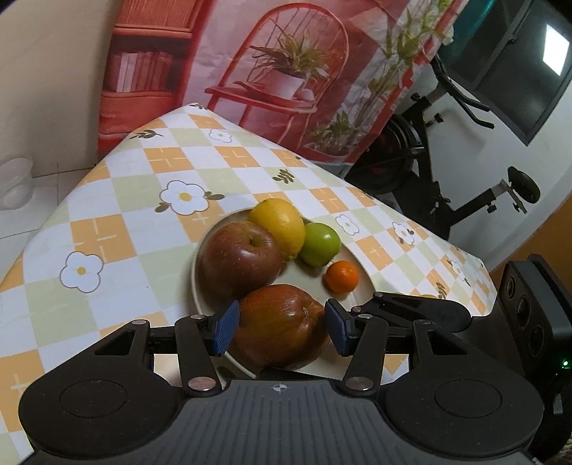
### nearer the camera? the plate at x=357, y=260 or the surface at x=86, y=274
the surface at x=86, y=274

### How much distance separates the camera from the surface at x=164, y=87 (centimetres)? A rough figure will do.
~54 centimetres

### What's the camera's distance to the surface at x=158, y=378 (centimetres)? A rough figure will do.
~6 centimetres

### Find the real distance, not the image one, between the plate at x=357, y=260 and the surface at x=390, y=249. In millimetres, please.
~145 millimetres

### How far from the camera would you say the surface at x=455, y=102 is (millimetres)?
~1180 millimetres

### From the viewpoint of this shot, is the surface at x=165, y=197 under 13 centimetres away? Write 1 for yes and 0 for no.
0

